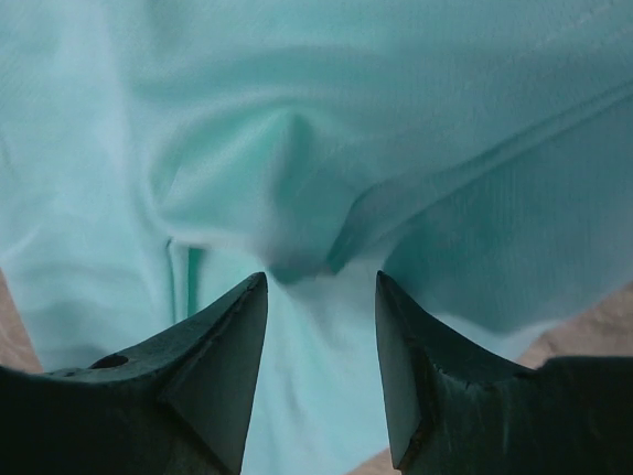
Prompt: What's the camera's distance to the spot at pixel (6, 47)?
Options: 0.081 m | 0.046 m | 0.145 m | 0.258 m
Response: 0.145 m

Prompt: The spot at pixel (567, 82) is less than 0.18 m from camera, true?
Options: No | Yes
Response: Yes

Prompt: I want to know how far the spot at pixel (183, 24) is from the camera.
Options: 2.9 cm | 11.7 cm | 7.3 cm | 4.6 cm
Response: 11.7 cm

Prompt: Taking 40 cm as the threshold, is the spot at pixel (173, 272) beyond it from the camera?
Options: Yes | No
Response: No

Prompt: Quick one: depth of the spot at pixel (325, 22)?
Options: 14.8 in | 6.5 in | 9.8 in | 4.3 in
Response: 4.3 in

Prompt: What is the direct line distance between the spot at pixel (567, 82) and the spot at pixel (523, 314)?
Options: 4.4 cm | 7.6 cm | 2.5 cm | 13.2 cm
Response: 7.6 cm

